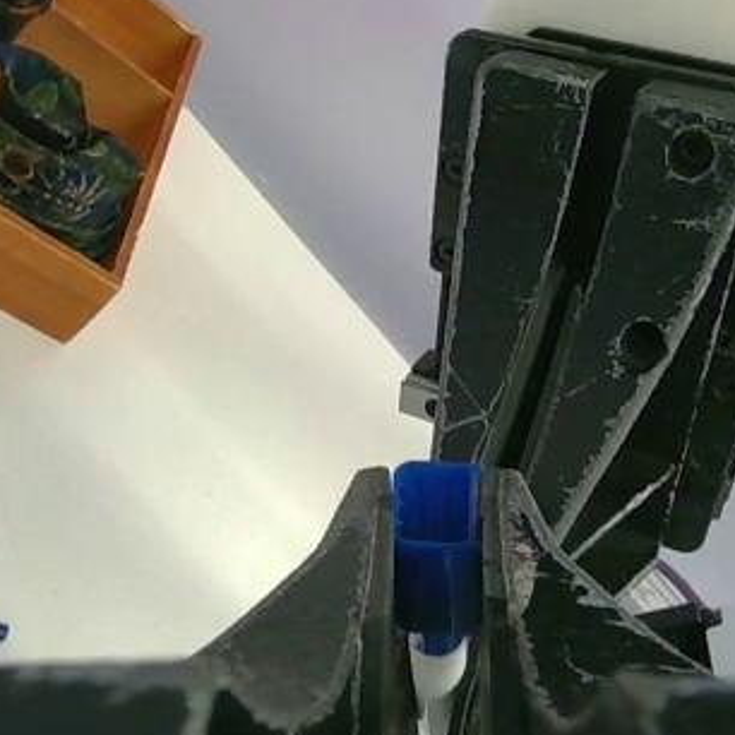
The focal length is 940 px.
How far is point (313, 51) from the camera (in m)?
0.679
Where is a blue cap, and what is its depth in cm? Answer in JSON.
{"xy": [438, 541], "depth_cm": 11.9}
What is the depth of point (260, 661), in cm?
7.7
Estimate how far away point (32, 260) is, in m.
0.415
